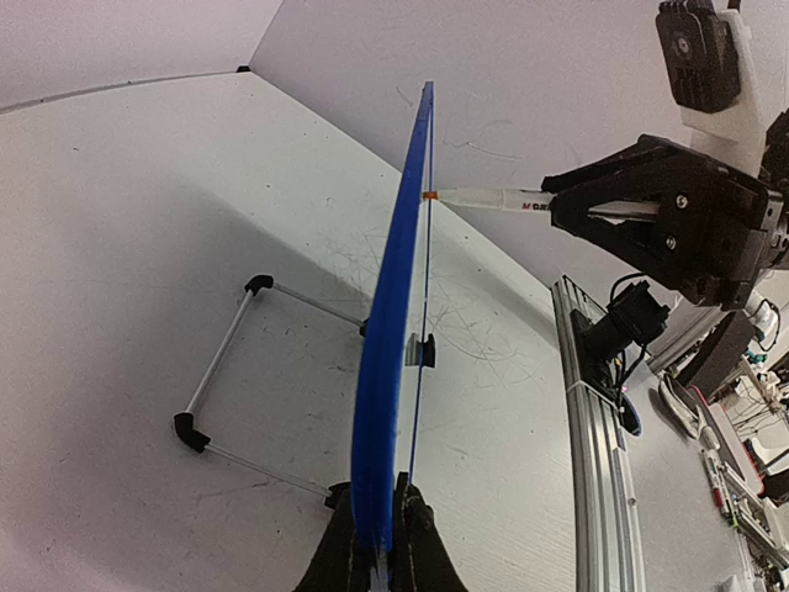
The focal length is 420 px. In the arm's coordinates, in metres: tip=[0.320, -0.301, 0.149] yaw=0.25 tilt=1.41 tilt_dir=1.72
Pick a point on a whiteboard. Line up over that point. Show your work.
Whiteboard: pixel (382, 408)
Where the gripper would land: (238, 588)
Offset right in the image: about -0.026 m (as if seen from straight overhead; perspective puts the point's pixel right of the landing spot)
Offset up in the image: about -0.010 m (as if seen from straight overhead; perspective puts the point's pixel above the landing spot)
Image right, in the arm's axes = (cos(yaw), sin(yaw)) = (cos(0.25), sin(0.25)) = (0.969, 0.247)
Image up, in the arm's axes = (-sin(yaw), cos(yaw)) = (-0.247, 0.969)
Move = offset right * image right + offset up * image up = -0.026 * (0.969, 0.247) + (-0.010) * (-0.247, 0.969) = (-0.023, -0.016) m
New position = tip + move = (0.320, -0.301) + (-0.023, -0.016) = (0.297, -0.317) m
Length of the move = sqrt((-0.023)^2 + (-0.016)^2) = 0.028 m
Already lined up (within 0.02 m)? 0.028 >= 0.02, so no
